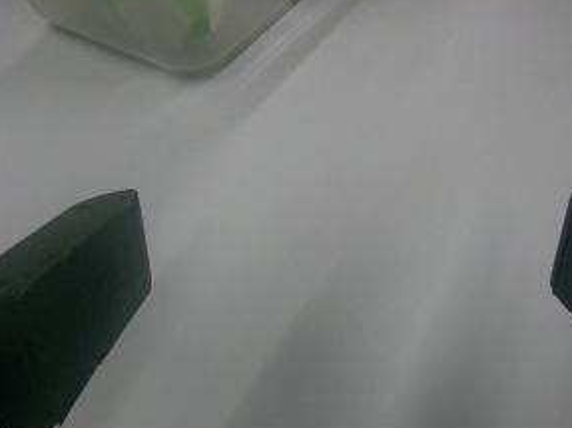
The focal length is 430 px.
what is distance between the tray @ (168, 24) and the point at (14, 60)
112 mm
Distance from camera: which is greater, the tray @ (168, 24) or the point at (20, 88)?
The point at (20, 88)
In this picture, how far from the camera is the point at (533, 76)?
183 mm
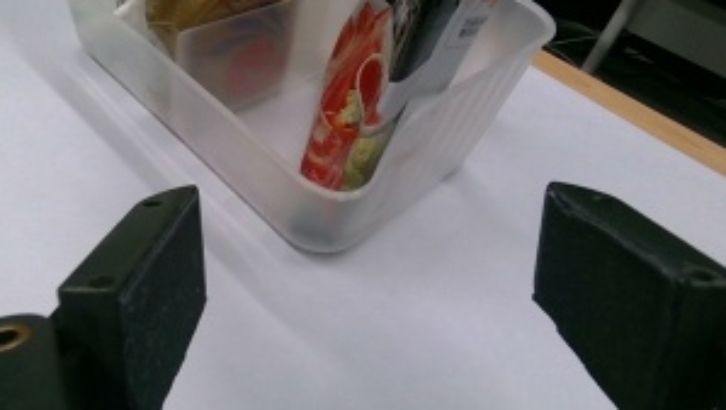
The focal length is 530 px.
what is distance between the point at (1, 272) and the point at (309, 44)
192 mm
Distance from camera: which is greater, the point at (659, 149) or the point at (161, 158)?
The point at (659, 149)
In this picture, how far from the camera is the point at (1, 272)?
201 mm
